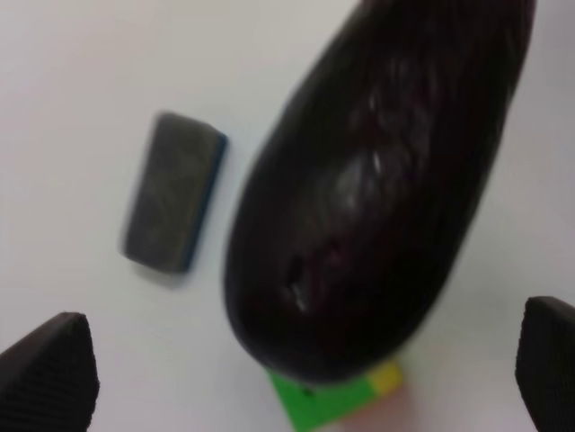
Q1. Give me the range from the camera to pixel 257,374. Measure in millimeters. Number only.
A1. 310

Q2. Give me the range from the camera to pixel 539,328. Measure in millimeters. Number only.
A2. 107

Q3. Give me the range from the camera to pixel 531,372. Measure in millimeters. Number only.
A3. 99

